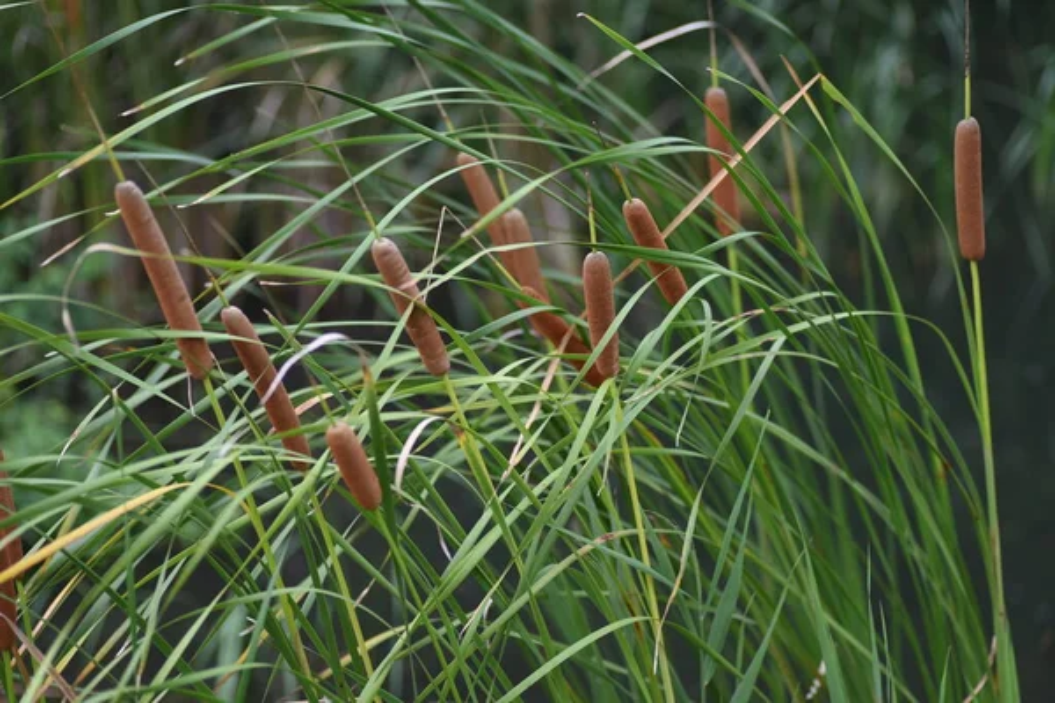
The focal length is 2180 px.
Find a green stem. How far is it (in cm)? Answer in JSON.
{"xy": [992, 508], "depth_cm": 172.0}
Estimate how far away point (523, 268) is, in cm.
183.7
